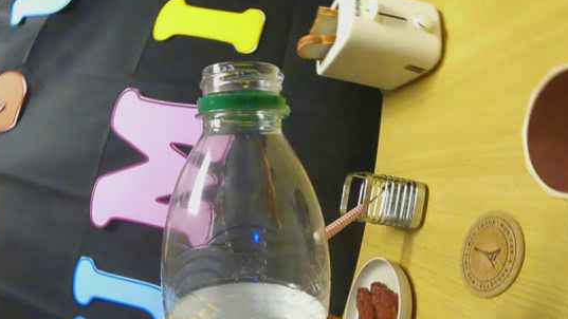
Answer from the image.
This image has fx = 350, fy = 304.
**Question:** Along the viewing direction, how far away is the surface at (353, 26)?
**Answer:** 433 mm

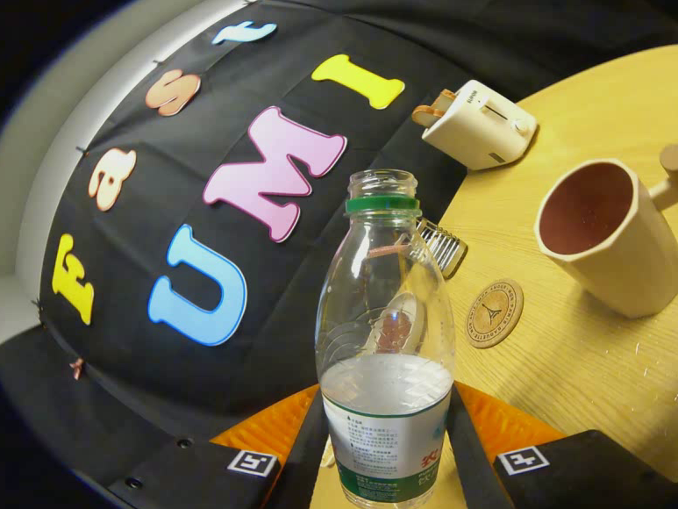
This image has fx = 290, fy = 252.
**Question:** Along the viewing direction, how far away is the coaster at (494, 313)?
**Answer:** 288 mm

